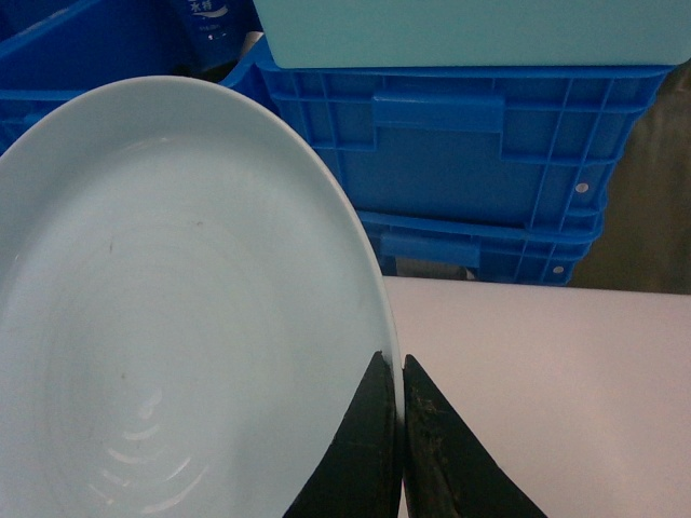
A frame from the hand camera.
From the camera's viewpoint, the closer of the blue tray @ x=437, y=162 and the point at x=71, y=406 is the point at x=71, y=406.
Between the point at x=604, y=458 and the point at x=240, y=141, the lens is nearest to the point at x=240, y=141.
The point at x=240, y=141 and the blue tray @ x=437, y=162 sit about 294 mm from each other.
Depth comparison of the point at x=39, y=447 and the point at x=633, y=373: the farther is the point at x=633, y=373.
